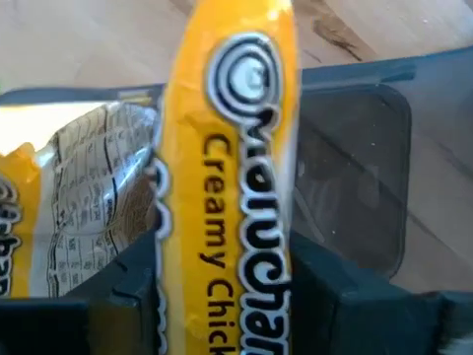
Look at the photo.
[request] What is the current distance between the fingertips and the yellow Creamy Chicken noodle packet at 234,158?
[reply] 52 mm
